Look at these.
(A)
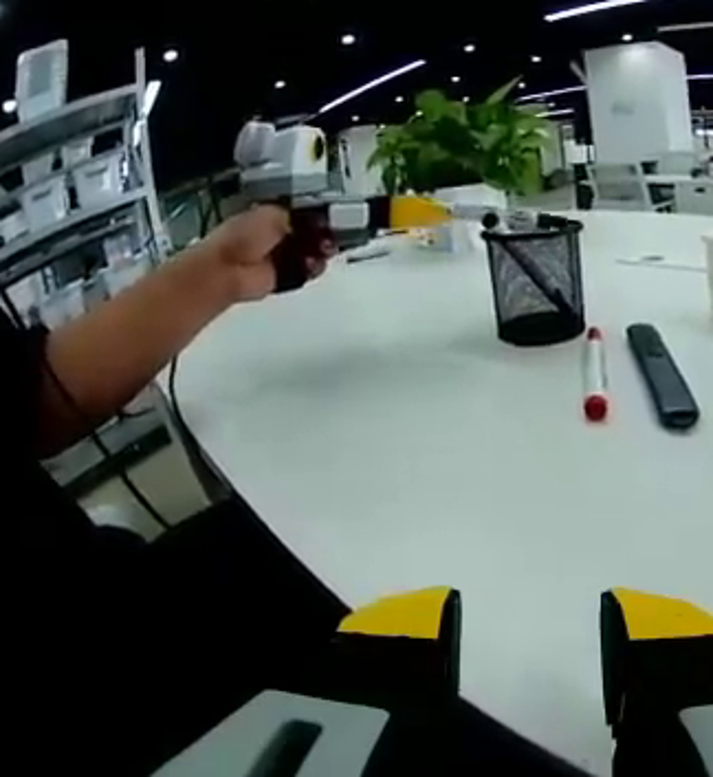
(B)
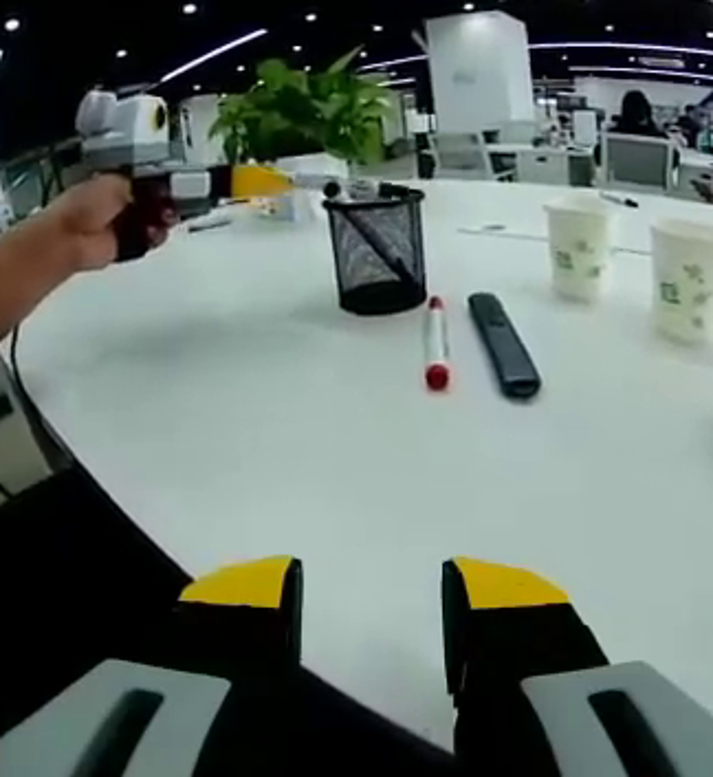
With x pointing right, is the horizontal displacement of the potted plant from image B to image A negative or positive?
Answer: positive
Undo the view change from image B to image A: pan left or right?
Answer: right
